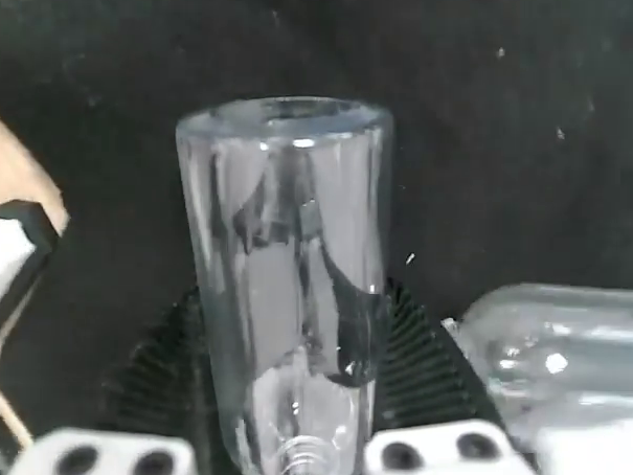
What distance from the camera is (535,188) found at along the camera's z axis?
0.134m

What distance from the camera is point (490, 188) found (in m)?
0.134

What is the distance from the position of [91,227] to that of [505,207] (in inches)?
4.71

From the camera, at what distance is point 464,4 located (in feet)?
0.392

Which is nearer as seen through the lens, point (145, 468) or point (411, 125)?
point (145, 468)

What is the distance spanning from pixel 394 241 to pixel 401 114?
36 mm

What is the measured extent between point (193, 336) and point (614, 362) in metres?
0.129

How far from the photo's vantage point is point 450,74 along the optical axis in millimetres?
125

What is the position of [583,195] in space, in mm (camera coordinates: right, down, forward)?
(75, -12, 134)

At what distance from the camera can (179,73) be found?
4.92 inches

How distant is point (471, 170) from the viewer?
13.2cm

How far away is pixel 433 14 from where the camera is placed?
12.0 centimetres

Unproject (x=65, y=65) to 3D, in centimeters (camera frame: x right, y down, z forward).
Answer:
(-6.6, -4.5, 12.5)

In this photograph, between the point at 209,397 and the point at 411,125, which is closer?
the point at 209,397

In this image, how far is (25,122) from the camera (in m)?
0.129

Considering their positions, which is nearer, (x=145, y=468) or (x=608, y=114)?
(x=145, y=468)

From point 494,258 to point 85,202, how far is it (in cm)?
12.0
